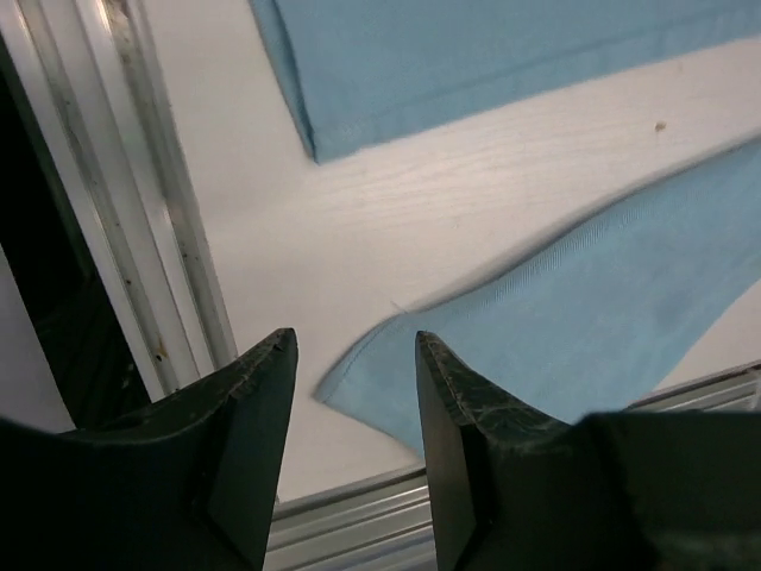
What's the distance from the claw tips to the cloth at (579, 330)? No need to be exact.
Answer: 218 millimetres
